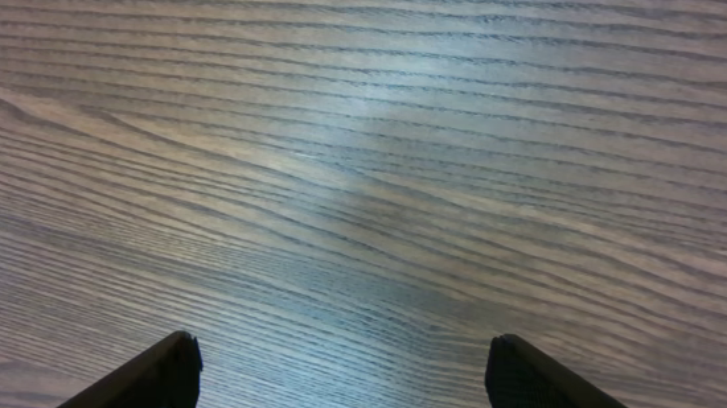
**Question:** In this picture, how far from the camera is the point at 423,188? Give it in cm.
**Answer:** Roughly 22.0 centimetres.

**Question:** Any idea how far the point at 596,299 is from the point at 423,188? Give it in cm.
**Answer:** Approximately 10.4 centimetres.

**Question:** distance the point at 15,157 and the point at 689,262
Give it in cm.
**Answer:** My estimate is 36.4 centimetres.

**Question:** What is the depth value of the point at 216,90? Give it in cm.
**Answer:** The point at 216,90 sits about 22.0 centimetres away.

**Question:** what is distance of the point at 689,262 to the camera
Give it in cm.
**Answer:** Looks like 21.6 centimetres.

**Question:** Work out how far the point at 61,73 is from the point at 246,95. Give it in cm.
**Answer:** I'd say 10.6 centimetres.

